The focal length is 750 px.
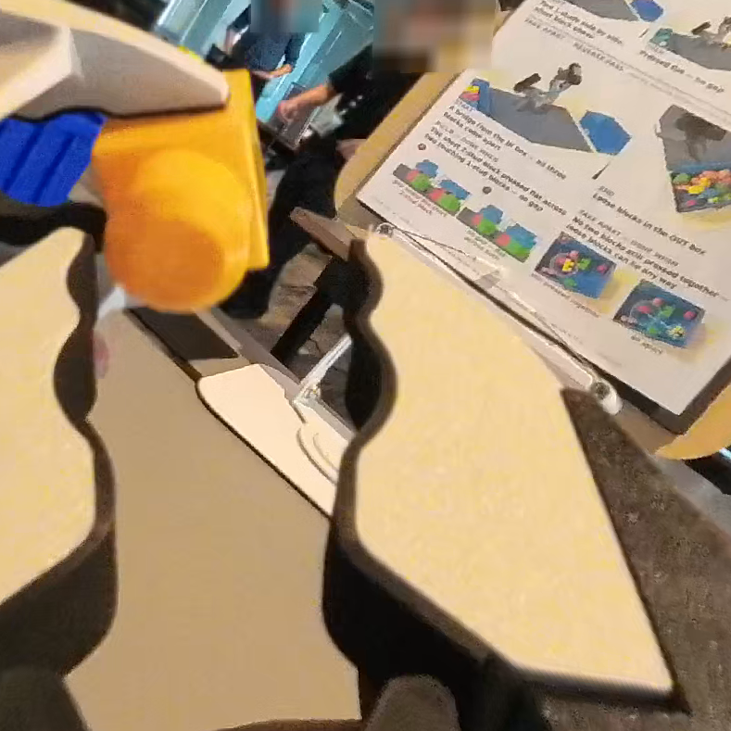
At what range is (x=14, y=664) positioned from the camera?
66mm

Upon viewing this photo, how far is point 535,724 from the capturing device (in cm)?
6.8

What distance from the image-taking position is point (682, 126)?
0.584 metres

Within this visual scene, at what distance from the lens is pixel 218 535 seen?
39.2 cm

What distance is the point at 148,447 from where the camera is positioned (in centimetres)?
41.4

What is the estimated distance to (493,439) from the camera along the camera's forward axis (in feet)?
0.301
